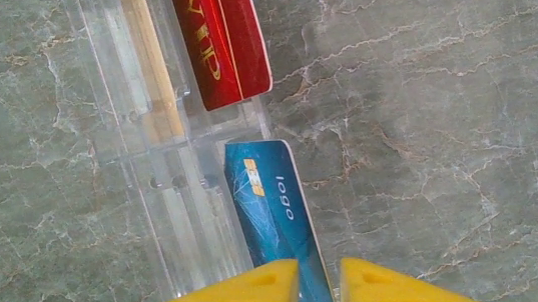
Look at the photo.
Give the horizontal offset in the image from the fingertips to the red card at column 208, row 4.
Left by 29 mm.
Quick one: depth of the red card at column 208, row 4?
Approximately 103 mm.
